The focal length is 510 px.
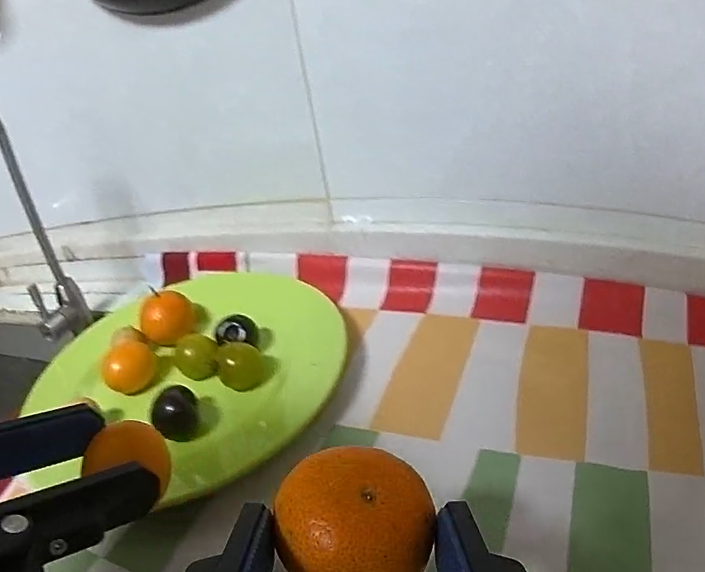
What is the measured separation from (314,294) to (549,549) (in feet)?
0.71

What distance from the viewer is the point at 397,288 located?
35.6cm

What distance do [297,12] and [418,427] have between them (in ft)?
0.90

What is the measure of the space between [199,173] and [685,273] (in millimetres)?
371

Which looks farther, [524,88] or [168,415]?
[524,88]

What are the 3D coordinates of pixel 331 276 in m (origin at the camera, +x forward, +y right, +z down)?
(0.374, -0.015, -0.007)

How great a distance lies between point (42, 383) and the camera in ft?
1.00

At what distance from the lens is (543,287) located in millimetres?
323

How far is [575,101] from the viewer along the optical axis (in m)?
0.28

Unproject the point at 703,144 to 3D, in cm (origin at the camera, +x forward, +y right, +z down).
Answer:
(25.8, 21.7, -10.0)

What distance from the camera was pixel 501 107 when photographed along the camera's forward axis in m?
0.30

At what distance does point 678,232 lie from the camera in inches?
11.41

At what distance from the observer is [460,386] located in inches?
10.61

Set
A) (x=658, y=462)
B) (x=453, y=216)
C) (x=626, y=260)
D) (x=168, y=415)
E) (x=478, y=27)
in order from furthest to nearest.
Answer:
(x=453, y=216)
(x=626, y=260)
(x=478, y=27)
(x=168, y=415)
(x=658, y=462)

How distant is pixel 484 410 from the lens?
0.824 ft

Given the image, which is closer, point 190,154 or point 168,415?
point 168,415

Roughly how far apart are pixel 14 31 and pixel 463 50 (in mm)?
416

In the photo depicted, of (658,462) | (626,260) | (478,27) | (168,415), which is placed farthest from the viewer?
(626,260)

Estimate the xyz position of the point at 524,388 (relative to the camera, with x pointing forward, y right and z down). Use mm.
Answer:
(260, 93, 53)

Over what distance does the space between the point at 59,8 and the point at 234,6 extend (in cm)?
18.5

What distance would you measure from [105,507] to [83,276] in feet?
1.43

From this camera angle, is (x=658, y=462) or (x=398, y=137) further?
(x=398, y=137)

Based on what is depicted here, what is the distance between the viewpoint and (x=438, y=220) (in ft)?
1.16
